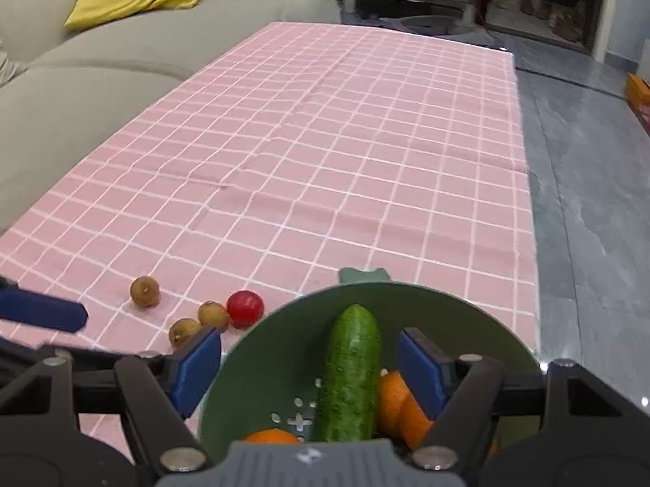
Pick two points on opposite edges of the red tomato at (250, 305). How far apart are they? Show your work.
Physical size ≈ 2.9 cm
Opposite edges: (229, 314), (263, 301)
Size in the image = √((263 - 229)² + (314 - 301)²) = 36 px
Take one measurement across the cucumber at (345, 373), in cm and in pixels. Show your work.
Physical size ≈ 3.3 cm
Opposite edges: (323, 370), (377, 379)
Size in the image = √((377 - 323)² + (379 - 370)²) = 55 px
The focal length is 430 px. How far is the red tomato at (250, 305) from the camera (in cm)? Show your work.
Distance from the camera = focal length · physical size / size in the image = 430 · 2.9 / 36 = 34.6 cm
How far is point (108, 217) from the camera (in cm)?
44.5
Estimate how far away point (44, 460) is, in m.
0.05
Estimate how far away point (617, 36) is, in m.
2.02
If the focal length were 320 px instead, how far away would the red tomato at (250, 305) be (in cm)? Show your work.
Distance from the camera = focal length · physical size / size in the image = 320 · 2.9 / 36 = 25.8 cm
